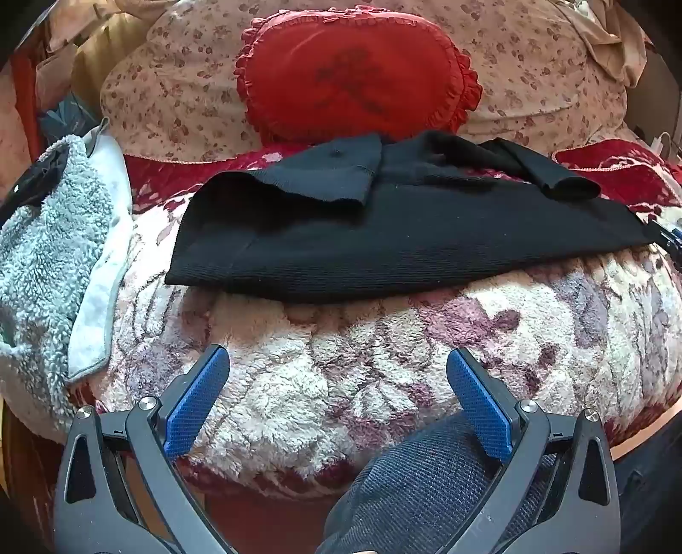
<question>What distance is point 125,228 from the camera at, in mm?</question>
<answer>Roughly 272 mm from the viewpoint.</answer>
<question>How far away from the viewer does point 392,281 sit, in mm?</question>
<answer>177 mm or so.</answer>
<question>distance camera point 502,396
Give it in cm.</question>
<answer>Somewhere near 7.2 cm.</answer>
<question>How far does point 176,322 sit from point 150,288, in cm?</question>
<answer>That's roughly 6.2 cm.</answer>
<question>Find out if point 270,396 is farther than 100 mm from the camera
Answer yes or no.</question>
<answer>yes</answer>
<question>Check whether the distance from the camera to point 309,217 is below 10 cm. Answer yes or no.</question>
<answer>no</answer>
